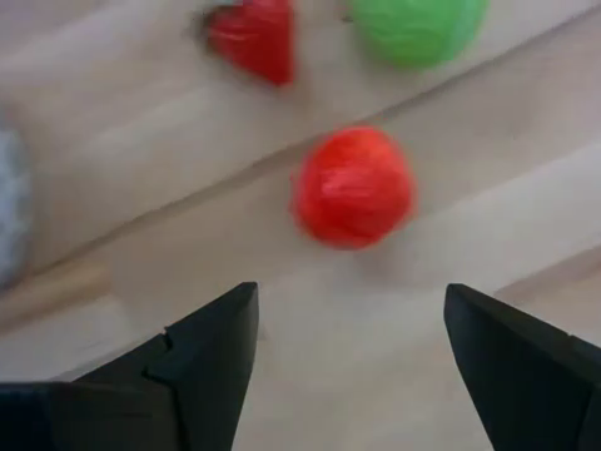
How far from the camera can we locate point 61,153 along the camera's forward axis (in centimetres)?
17.3

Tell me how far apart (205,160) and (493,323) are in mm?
130

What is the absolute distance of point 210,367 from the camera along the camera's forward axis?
0.071m

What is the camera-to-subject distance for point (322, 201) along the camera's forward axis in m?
0.134

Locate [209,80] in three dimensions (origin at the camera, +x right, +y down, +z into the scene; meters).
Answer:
(-0.037, -0.060, 0.169)

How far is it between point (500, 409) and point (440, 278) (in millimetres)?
103

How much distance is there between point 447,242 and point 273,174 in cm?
8.2

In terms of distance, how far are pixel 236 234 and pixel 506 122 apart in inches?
4.96

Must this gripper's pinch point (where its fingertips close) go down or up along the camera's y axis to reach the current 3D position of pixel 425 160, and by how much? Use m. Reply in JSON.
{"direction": "up", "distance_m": 0.048}

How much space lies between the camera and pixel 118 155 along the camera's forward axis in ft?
0.566

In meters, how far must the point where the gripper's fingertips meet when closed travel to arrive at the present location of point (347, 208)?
0.037

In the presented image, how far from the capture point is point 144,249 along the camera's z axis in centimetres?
17.7

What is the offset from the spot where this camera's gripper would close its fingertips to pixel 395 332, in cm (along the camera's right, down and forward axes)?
(2.8, 2.8, 7.2)

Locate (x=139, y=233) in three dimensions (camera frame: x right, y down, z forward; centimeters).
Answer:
(-6.9, 0.4, 17.6)

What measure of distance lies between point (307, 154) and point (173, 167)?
0.057 m

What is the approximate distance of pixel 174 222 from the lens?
0.576 ft

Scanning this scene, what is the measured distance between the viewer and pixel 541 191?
0.569ft

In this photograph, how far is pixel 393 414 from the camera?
18.6 centimetres

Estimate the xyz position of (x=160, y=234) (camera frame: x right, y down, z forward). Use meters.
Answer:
(-0.060, 0.004, 0.176)

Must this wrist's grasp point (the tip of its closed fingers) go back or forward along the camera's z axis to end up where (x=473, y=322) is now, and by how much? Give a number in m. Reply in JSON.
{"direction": "back", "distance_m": 0.021}

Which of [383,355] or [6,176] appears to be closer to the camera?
[6,176]

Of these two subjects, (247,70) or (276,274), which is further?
(276,274)

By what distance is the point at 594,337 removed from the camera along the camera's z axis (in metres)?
0.181

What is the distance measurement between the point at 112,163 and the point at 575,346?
0.562 ft
